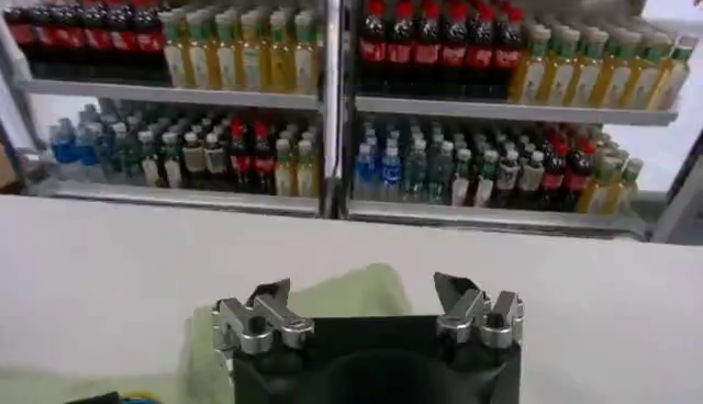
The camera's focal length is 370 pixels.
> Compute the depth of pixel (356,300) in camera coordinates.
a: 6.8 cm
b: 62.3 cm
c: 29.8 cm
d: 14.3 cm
c
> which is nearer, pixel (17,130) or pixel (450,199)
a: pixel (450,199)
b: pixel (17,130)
a
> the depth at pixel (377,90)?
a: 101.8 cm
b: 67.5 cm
a
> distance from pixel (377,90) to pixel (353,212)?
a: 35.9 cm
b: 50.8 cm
a
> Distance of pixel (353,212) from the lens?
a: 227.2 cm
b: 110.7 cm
b
